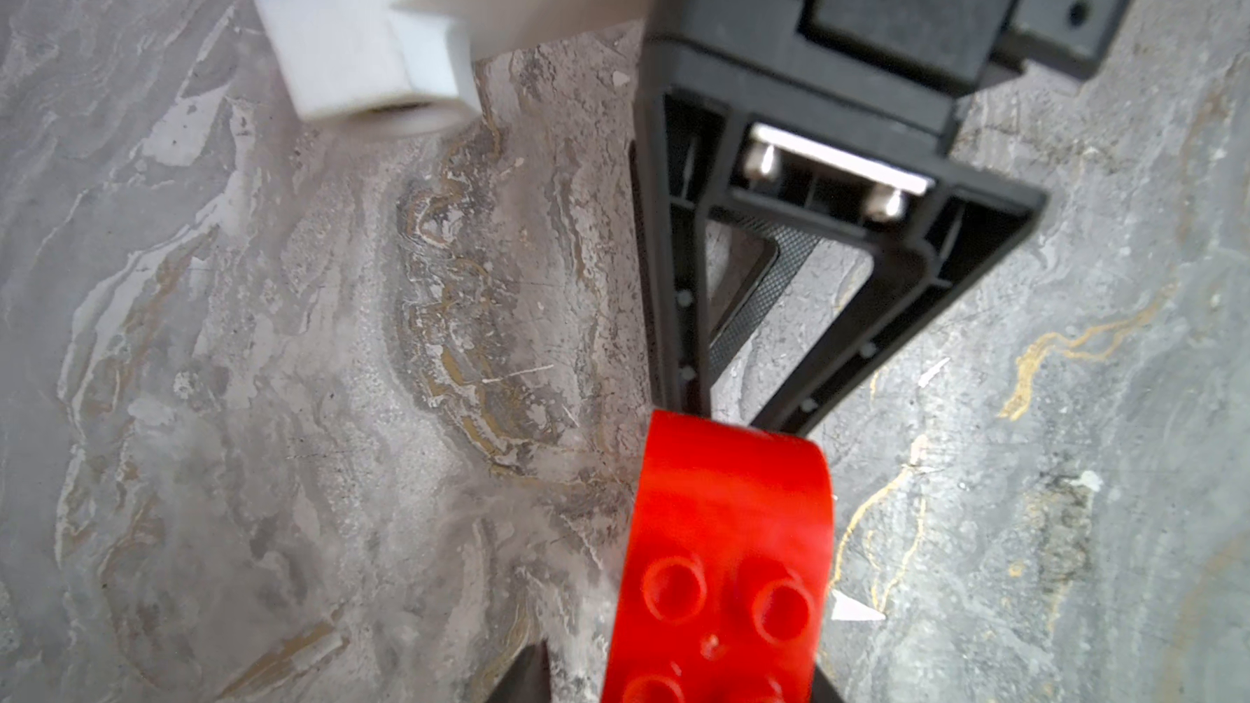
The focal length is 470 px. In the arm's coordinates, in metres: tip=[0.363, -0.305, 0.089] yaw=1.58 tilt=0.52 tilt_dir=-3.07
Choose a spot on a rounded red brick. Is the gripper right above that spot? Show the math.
Rounded red brick: pixel (716, 590)
Where the gripper would land: (660, 661)
Gap right in the image: about 0.009 m
Gap up in the image: about 0.022 m
Image right, in the arm's axes = (cos(yaw), sin(yaw)) = (cos(1.58), sin(1.58)) = (-0.009, 1.000)
Image up, in the arm's axes = (-sin(yaw), cos(yaw)) = (-1.000, -0.009)
Move = gap right * image right + gap up * image up = 0.009 * (-0.009, 1.000) + 0.022 * (-1.000, -0.009) = (-0.022, 0.009) m
Goal = tip + move = (0.363, -0.305) + (-0.022, 0.009) = (0.341, -0.296) m
Distance to move = sqrt((-0.022)^2 + 0.009^2) = 0.024 m
Lined up (within 0.02 m)? 0.024 >= 0.02, so no
